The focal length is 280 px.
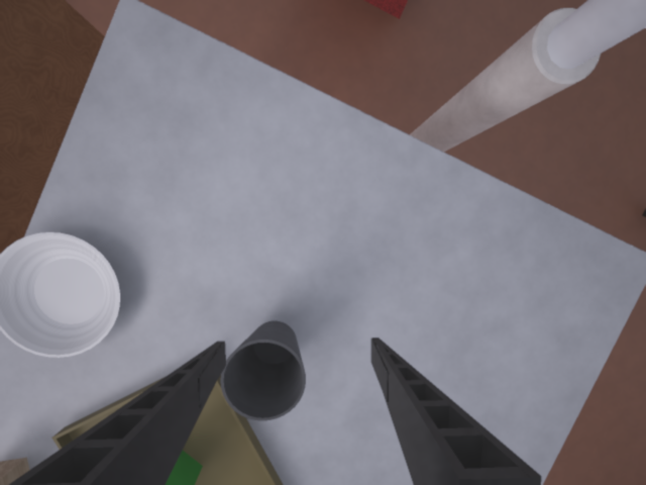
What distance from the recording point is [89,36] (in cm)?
52.6

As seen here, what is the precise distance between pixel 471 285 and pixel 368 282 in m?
0.141

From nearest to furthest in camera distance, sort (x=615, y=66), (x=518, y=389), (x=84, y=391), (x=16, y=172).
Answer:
(x=84, y=391), (x=518, y=389), (x=16, y=172), (x=615, y=66)

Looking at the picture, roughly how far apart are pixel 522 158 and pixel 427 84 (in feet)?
1.789

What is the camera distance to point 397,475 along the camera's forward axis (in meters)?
0.394

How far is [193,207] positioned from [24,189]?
0.445m

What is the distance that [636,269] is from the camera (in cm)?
39.0

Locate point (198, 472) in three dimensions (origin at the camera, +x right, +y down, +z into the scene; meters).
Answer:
(-0.161, 0.297, 0.363)

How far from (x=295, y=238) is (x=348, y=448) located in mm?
298

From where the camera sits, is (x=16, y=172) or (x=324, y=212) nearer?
(x=324, y=212)

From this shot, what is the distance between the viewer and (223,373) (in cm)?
28.0

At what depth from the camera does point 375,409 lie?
386 mm

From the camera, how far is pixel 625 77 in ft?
4.167

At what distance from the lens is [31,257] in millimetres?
336

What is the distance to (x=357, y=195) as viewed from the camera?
1.193 feet

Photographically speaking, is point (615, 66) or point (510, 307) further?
point (615, 66)

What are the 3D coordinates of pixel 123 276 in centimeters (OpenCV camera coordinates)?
(-25.3, 4.3, 35.6)
